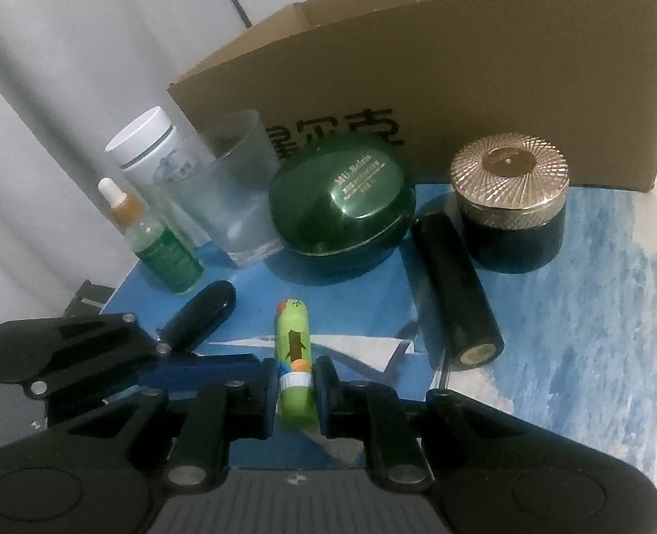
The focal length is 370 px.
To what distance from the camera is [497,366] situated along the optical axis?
6.24 inches

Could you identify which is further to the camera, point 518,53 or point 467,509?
point 518,53

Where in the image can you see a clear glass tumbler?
(229, 196)

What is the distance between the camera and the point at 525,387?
0.480ft

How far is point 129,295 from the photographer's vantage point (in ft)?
1.069

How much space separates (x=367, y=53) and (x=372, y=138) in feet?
0.167

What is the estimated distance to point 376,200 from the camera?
0.193m

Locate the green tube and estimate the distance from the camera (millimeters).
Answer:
[294,357], 142 millimeters

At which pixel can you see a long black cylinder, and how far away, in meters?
(451, 286), 0.172 meters

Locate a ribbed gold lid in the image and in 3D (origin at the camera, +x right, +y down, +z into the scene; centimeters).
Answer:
[509, 201], at (8.4, -3.0, 15.8)

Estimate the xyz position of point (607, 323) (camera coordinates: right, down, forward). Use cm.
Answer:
(13.7, 2.6, 14.5)

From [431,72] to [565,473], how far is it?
0.198m

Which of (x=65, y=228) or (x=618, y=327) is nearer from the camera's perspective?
(x=618, y=327)

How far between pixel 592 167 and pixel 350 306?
17.7cm

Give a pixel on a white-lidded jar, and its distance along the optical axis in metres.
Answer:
(144, 146), 0.251 metres

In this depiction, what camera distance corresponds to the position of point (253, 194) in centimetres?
23.5

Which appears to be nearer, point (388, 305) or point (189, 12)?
point (388, 305)

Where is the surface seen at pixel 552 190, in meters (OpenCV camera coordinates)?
(0.104, -0.036, 0.150)

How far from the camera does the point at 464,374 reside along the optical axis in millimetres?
162

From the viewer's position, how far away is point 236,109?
0.836 ft

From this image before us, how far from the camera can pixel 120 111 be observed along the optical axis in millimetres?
961

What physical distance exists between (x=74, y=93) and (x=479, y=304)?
1072mm

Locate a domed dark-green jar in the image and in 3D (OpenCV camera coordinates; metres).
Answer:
[341, 201], at (0.007, -0.034, 0.194)
